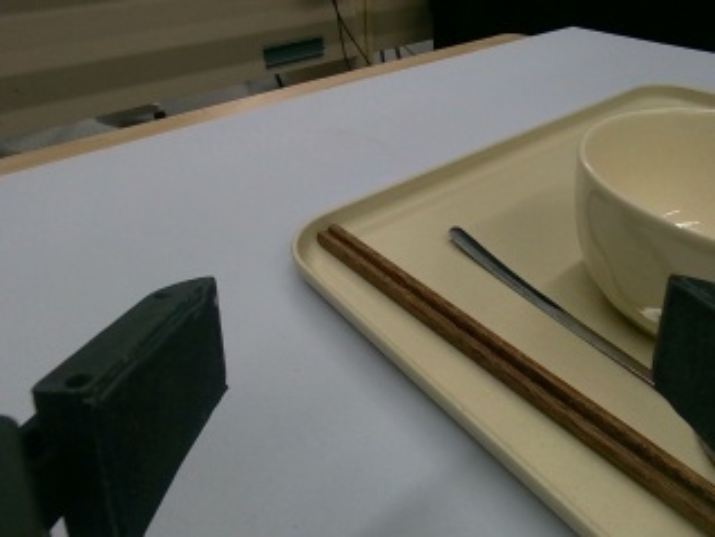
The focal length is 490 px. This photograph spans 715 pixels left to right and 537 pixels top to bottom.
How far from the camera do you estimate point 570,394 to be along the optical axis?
159mm

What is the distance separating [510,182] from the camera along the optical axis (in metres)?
0.296

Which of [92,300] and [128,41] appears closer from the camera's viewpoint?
[92,300]

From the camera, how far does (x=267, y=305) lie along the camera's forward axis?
0.221 meters

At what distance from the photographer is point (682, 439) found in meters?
0.152

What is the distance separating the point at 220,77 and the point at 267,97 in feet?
3.387

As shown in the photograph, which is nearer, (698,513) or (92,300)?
(698,513)

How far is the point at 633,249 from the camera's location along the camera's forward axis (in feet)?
0.518

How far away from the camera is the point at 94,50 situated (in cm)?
121.0

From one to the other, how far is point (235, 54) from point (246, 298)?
1.381 metres

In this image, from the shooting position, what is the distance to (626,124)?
0.206 meters

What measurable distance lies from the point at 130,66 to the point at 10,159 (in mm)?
1006

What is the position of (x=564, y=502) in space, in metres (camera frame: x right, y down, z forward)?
(0.058, 0.066, 0.133)

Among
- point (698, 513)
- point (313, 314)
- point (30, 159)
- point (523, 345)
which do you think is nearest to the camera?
point (698, 513)

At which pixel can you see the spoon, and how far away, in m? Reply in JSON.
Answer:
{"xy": [546, 305], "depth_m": 0.206}

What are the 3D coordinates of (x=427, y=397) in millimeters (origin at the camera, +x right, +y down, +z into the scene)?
(26, 47, 175)

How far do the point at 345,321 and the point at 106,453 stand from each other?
15.3cm

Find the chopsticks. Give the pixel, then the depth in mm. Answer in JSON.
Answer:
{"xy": [492, 361], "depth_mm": 177}

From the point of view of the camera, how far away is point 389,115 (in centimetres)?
40.2
